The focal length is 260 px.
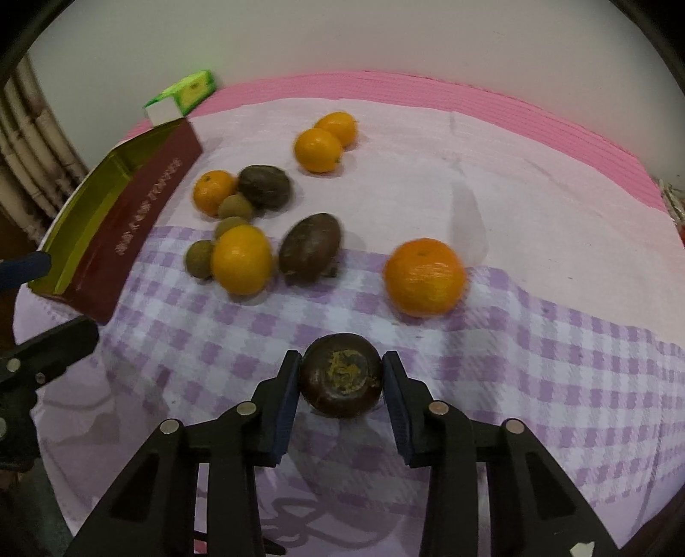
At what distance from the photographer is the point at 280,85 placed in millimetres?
337

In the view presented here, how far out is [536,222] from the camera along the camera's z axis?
16.0 cm

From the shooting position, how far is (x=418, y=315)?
0.404 feet

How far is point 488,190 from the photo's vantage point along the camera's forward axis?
6.97 inches

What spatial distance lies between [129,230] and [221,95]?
1.264 ft

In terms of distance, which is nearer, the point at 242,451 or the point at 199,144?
the point at 242,451

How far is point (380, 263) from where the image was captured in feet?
0.50

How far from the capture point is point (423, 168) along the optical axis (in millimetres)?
193

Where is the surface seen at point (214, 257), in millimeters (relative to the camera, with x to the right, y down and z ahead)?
(-70, -18, 133)

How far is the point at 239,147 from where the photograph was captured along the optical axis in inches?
9.39

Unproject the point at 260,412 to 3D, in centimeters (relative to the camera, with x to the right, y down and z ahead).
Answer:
(-2.6, 3.9, 7.5)

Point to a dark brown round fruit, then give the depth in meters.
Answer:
(341, 375), 0.103 meters

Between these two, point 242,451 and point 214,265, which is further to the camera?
point 214,265

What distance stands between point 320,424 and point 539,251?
17.9 centimetres

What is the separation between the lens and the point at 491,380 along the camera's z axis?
0.10m

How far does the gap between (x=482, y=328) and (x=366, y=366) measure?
6.2cm

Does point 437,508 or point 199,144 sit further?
point 199,144

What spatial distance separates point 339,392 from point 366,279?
70 millimetres
